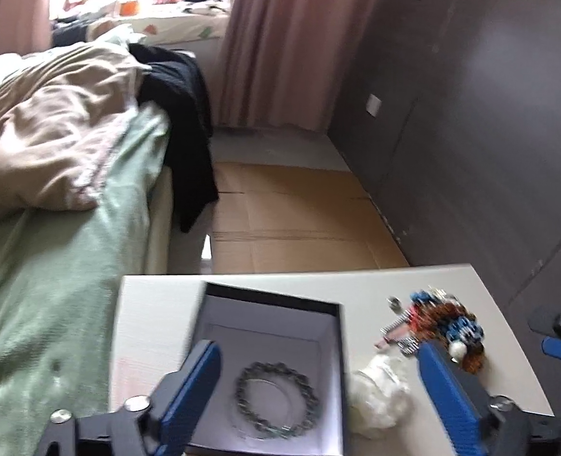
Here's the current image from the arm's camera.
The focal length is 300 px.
> Point to the crumpled white tissue-like wad.
(381, 402)
> Please tell me the depth of pixel (101, 241) as seen from the camera.
29.8 centimetres
> Which is nearer to us in this shot, pixel (459, 300) or pixel (265, 21)?
pixel (459, 300)
